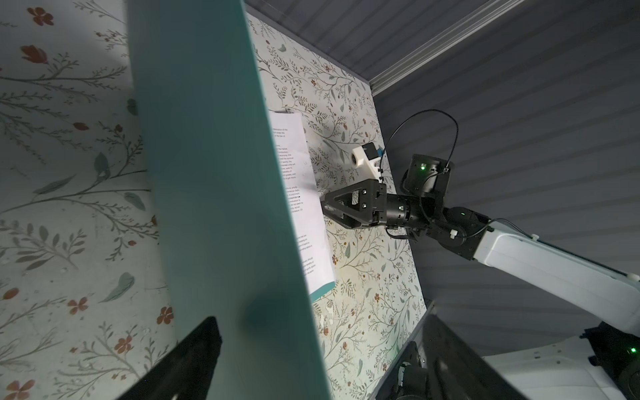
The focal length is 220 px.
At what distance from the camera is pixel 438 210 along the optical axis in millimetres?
371

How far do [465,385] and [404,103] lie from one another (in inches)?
32.36

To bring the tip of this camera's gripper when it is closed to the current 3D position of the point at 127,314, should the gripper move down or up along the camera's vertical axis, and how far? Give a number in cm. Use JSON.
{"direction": "down", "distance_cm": 4.8}

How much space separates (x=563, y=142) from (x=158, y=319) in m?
0.834

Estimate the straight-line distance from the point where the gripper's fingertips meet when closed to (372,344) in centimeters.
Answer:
45.2

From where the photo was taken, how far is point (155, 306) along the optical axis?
224 millimetres

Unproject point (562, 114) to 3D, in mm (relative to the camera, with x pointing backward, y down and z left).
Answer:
(-528, -191, -572)

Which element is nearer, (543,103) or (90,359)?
(90,359)

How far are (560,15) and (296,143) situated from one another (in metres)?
0.686

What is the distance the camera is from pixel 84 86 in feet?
0.726

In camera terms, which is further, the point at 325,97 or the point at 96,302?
the point at 325,97

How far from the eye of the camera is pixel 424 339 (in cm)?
9.4

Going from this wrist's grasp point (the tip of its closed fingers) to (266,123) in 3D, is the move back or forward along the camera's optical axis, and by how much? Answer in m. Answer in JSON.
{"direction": "back", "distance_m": 0.018}

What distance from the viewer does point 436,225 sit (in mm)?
364

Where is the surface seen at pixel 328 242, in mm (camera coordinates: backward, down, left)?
(-425, 74, -14)

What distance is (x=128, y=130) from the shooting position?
9.42 inches

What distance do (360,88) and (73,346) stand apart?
747mm

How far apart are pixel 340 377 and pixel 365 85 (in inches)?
28.65

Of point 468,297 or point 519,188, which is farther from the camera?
point 468,297

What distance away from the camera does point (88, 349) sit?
0.186 metres

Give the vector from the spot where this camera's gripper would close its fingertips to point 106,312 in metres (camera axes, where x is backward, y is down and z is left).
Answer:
(-0.105, 0.042, 0.190)

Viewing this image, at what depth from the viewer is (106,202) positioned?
214 mm

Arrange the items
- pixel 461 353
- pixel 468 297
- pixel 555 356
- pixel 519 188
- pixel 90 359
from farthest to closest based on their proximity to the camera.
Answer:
1. pixel 468 297
2. pixel 519 188
3. pixel 555 356
4. pixel 90 359
5. pixel 461 353

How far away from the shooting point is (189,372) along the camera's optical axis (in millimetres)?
74

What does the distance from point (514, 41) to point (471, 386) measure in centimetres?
80.7

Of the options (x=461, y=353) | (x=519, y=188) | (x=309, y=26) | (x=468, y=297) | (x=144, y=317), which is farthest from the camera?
(x=468, y=297)

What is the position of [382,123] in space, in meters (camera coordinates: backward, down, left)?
(-0.819, -0.261, -0.227)
